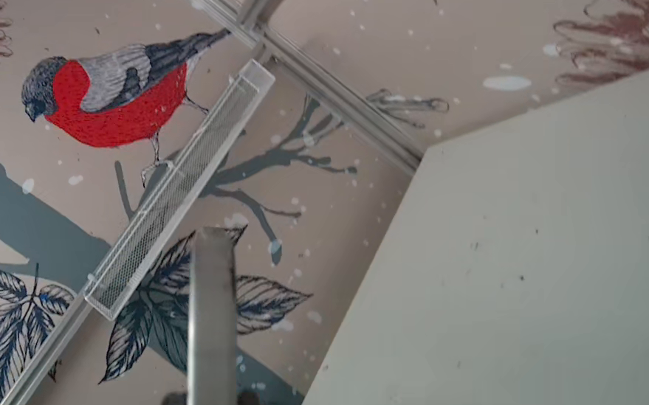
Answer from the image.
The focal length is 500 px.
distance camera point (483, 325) 61.6cm.
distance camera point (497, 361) 57.2cm.
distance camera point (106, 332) 77.1cm.
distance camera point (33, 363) 69.6cm.
